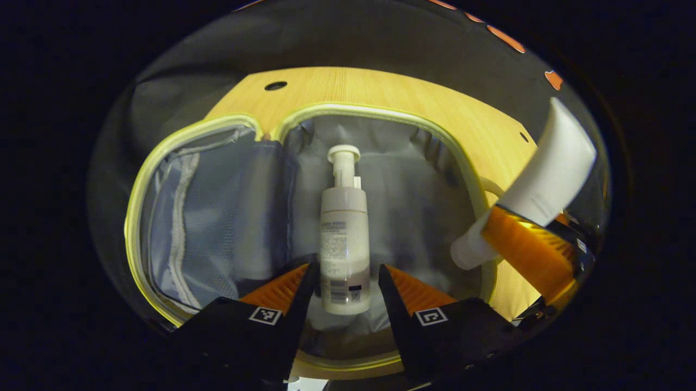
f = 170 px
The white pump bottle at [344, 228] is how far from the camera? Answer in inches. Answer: 5.9
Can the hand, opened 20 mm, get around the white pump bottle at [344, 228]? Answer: nope
